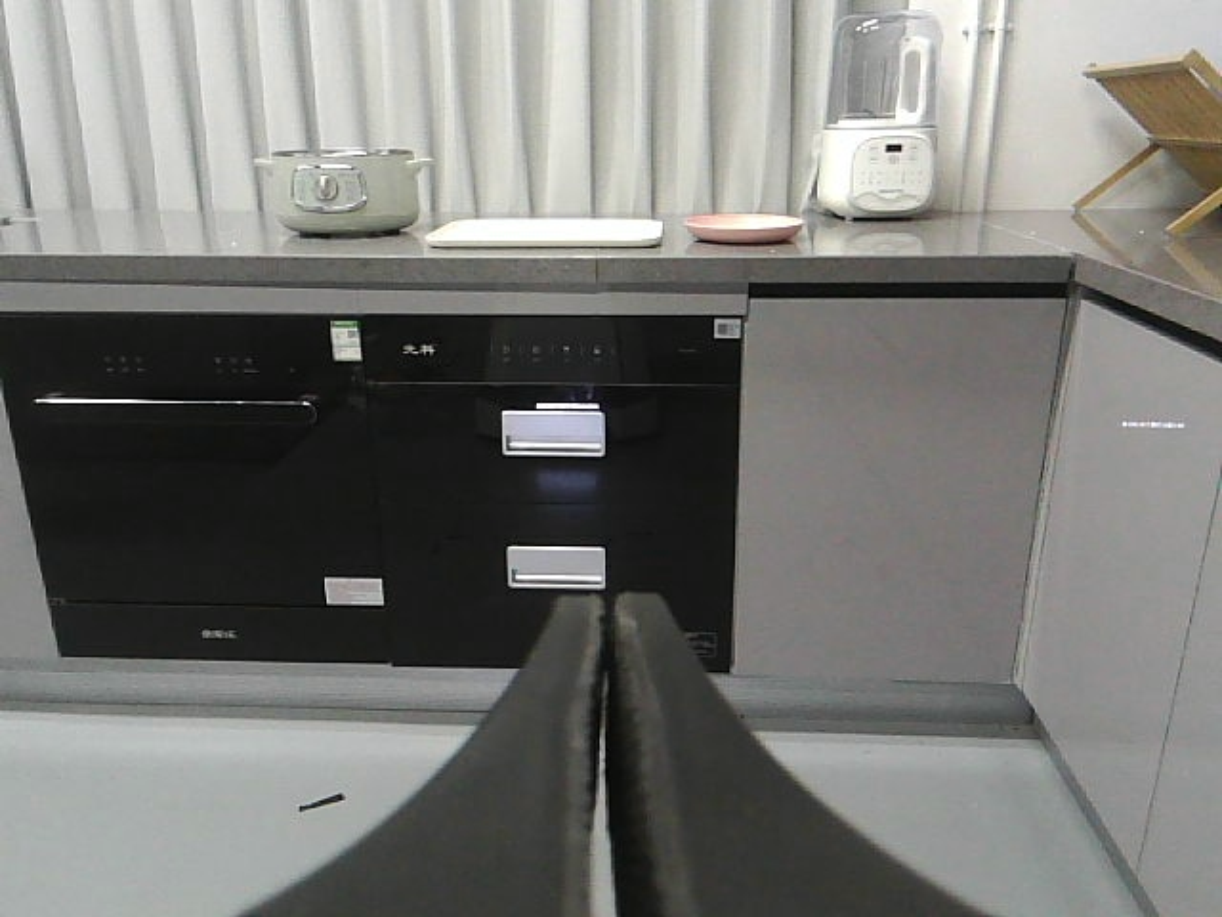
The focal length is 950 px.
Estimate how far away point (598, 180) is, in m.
1.982
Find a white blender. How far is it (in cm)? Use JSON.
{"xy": [881, 134], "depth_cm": 171.2}
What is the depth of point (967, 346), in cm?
140.7
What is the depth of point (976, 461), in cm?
146.9
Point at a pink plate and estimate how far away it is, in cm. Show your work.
Location: (715, 228)
Endpoints: (690, 229), (799, 229)
Size in the image = 799 - 690 = 109 px
Real size ≈ 16.9 cm
Depth = focal length * real size / size in the image = 950 * 16.9 / 109 = 147.3 cm
